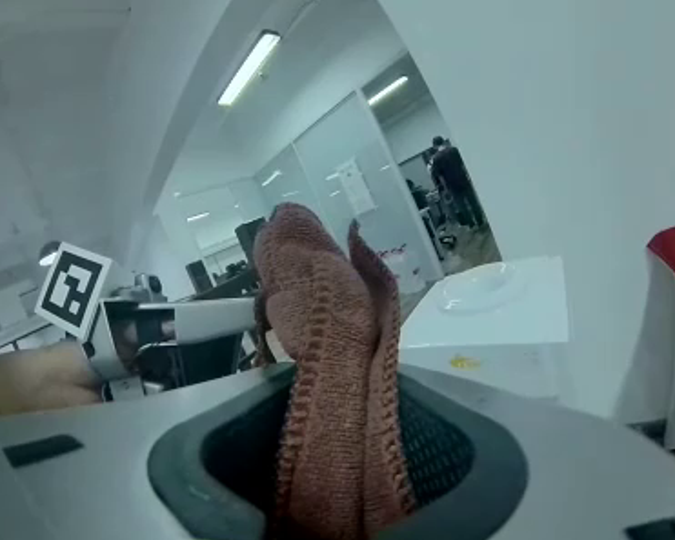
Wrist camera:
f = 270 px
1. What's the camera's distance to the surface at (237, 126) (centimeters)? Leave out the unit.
395.0
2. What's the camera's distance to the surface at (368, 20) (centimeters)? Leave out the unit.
214.5
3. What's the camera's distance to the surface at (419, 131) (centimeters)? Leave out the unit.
467.5
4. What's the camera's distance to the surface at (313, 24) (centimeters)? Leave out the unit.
243.8
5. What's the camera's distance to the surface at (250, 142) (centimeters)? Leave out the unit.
396.0
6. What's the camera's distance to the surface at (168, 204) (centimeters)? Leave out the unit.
347.7
